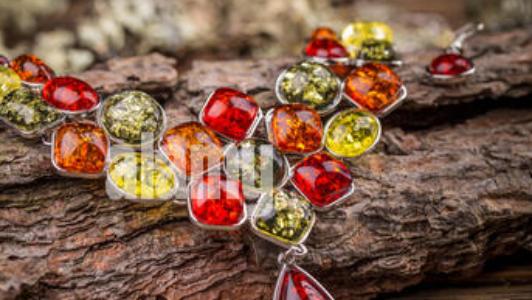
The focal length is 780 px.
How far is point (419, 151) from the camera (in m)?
0.180
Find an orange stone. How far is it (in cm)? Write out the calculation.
Pixel: (191, 148)
Opposite edges: (163, 139), (222, 157)
Apparent size = sqrt((222 - 163)^2 + (157 - 139)^2) = 62 px
Real size ≈ 1.3 cm
Depth = focal length * real size / apparent size = 780 * 1.3 / 62 = 16.4 cm
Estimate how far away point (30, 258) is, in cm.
15.6
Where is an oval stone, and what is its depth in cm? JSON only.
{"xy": [27, 112], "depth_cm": 16.8}
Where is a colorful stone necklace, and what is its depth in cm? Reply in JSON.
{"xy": [213, 153], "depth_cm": 16.6}
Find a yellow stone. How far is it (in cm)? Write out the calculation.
Pixel: (141, 176)
Opposite edges: (109, 167), (174, 185)
Apparent size = sqrt((174 - 109)^2 + (185 - 167)^2) = 67 px
Real size ≈ 1.4 cm
Depth = focal length * real size / apparent size = 780 * 1.4 / 67 = 16.3 cm
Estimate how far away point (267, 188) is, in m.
0.165
